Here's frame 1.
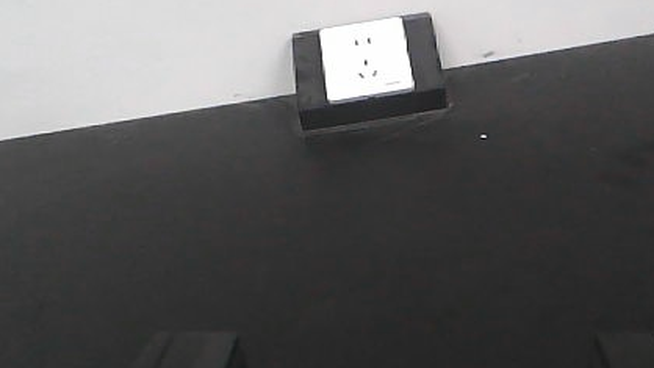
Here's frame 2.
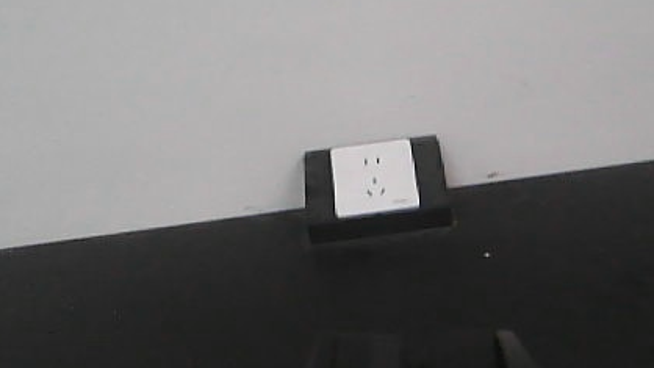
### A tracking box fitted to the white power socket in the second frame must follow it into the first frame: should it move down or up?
Up

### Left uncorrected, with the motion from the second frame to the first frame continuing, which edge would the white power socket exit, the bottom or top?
Top

